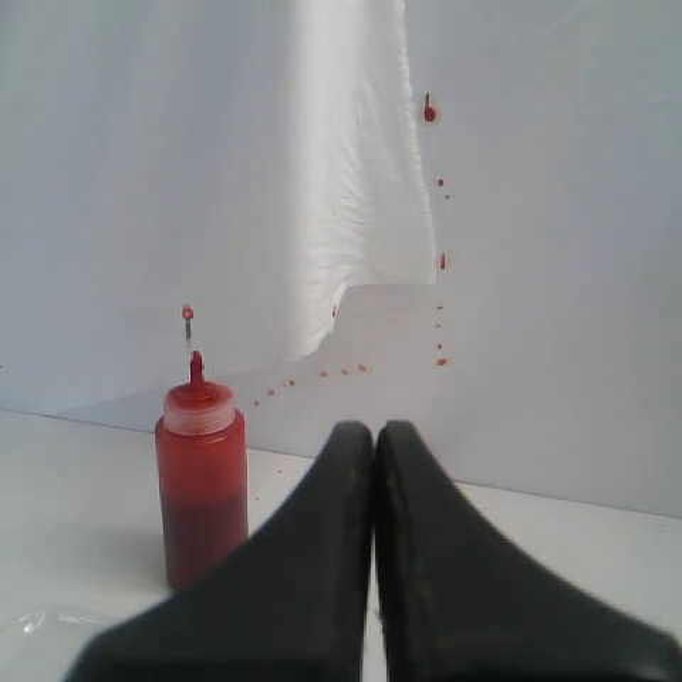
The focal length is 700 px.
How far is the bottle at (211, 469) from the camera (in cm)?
53.9
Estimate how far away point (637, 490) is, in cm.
69.9
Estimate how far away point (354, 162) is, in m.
0.606
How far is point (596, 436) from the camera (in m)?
0.689
